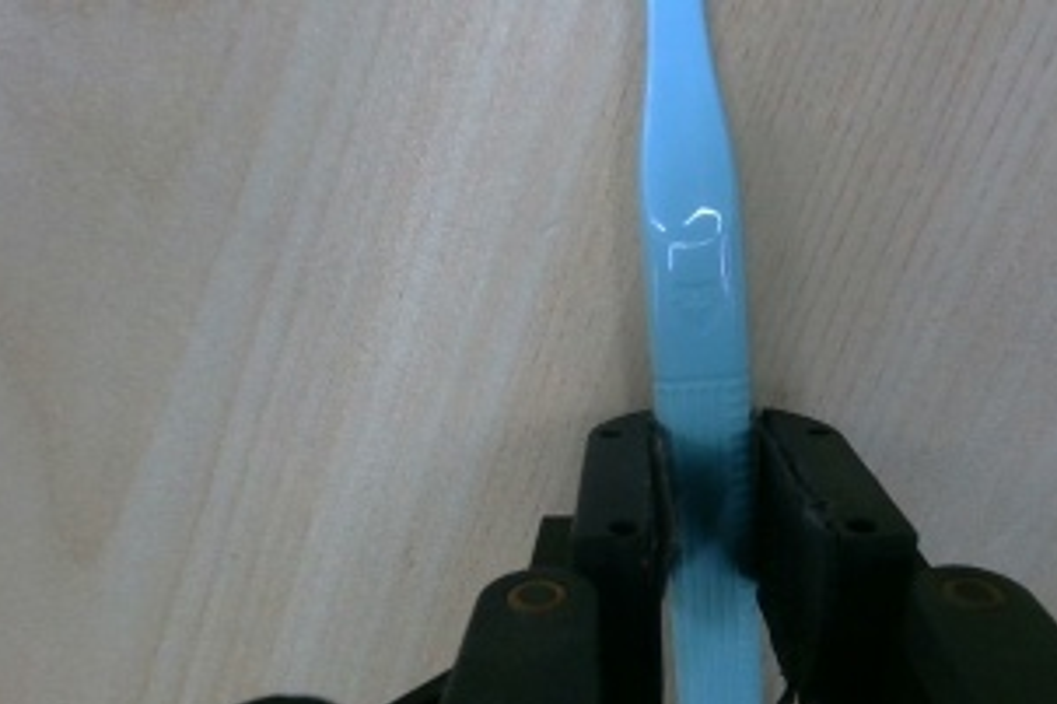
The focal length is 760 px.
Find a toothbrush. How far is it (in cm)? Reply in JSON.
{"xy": [691, 201], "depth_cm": 8.7}
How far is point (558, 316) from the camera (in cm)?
10.4
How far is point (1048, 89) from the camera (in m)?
0.10
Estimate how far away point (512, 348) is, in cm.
10.6
